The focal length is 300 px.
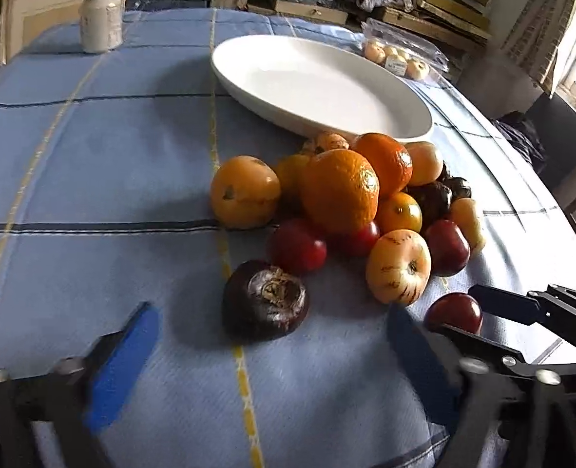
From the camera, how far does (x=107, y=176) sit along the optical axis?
18.7 cm

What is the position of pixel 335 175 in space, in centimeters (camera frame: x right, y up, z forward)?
(2.3, 2.9, 14.5)

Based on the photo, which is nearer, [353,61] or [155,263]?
[155,263]

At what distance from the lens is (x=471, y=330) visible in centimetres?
14.6

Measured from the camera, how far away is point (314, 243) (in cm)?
16.6

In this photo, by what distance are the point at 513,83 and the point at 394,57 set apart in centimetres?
132.4

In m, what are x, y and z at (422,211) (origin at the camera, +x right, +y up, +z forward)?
(0.102, 0.016, 0.210)

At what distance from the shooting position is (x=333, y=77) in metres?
0.37

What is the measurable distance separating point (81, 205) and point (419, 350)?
0.21m

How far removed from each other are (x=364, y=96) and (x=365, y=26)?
250mm

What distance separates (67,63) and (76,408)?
0.43 metres

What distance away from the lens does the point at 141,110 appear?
0.786ft

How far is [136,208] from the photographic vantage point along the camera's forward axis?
17.8cm

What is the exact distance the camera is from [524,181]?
1.193 feet

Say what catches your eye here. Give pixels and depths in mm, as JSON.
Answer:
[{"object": "red apple", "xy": [453, 312], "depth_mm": 151}, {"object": "can", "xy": [101, 22], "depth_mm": 269}, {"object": "white dish", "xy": [320, 84], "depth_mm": 341}, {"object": "blue checked tablecloth", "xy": [86, 162], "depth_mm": 190}, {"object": "dark wrinkled fruit", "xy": [264, 301], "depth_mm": 142}, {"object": "pale streaked apple", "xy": [398, 271], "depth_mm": 159}]

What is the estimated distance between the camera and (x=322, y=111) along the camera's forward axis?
0.29 m

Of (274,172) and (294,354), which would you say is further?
(274,172)

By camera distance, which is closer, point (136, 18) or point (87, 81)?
point (87, 81)
